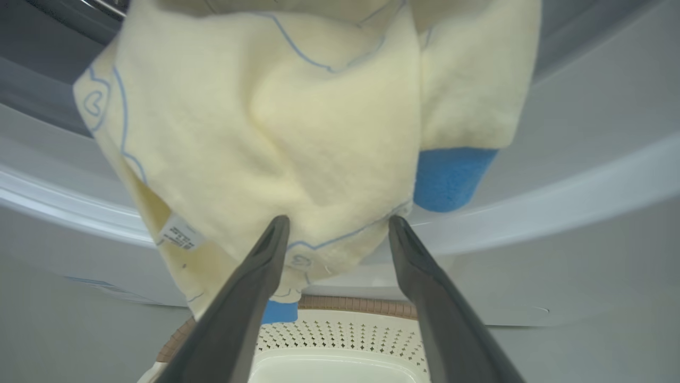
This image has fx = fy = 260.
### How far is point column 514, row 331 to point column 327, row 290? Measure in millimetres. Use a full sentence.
The estimated distance from point column 327, row 290 to point column 514, row 331 is 290 millimetres.

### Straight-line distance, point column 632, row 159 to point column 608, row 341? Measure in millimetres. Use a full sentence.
The direct distance between point column 632, row 159 and point column 608, row 341 works out to 403 millimetres.

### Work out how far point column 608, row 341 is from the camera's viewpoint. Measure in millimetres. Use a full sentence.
The camera's distance to point column 608, row 341 comes out to 328 millimetres.

